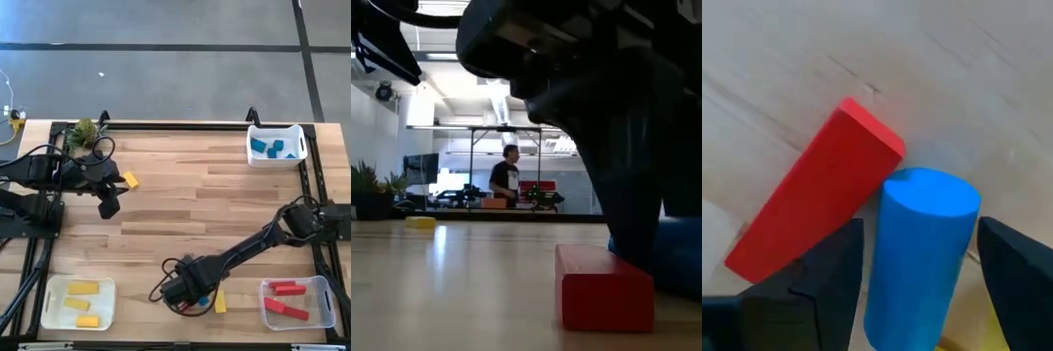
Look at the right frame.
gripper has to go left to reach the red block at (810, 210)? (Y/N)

Y

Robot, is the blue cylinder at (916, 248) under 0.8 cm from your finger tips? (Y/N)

N

